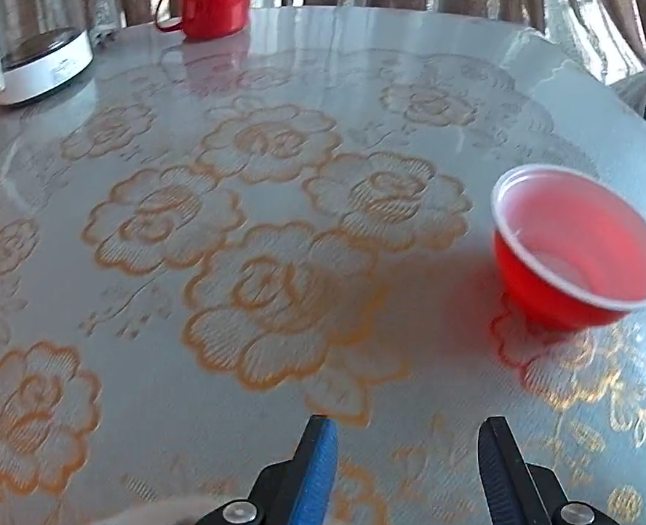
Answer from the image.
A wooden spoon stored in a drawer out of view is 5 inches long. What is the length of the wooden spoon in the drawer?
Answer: 5 inches
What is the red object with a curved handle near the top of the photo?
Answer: A mug
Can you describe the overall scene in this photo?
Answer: A robot gripper with dark jaws points toward a table with a pale, shiny cover decorated with golden-orange flowers. A red bowl with a white rim sits on the right, while a red mug and part of a white-based appliance are near the far side. Shiny curtain-like fabric hangs in the background.
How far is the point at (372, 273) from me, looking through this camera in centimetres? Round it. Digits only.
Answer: 26
